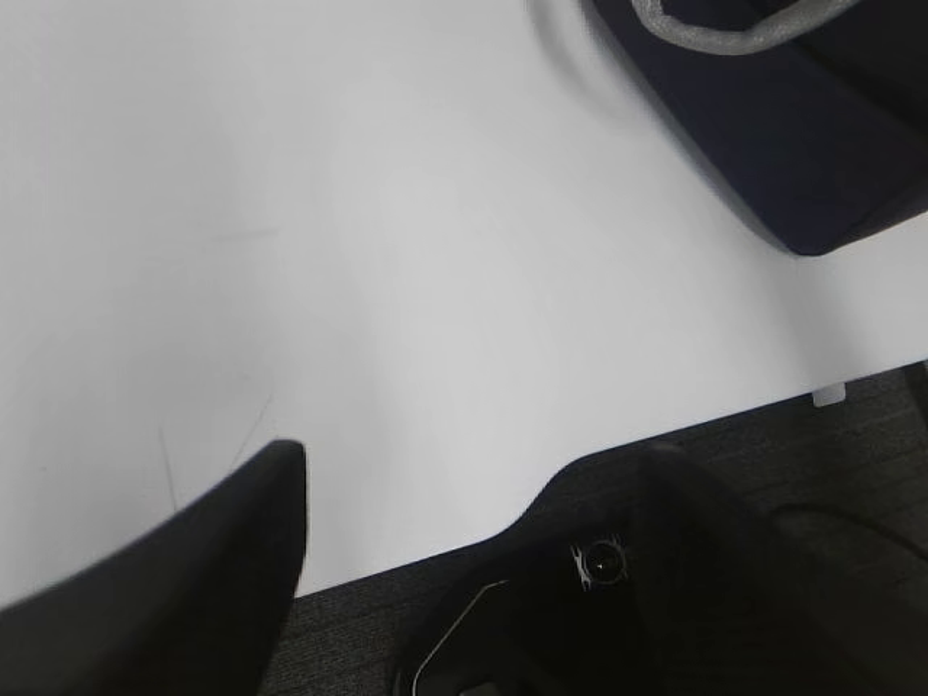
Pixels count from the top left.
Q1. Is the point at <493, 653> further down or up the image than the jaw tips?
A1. down

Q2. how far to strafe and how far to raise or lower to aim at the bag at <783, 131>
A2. right by 15.9 centimeters, up by 3.6 centimeters

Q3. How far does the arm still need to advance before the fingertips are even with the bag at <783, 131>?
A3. 28.0 centimeters

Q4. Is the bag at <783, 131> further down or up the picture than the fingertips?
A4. up

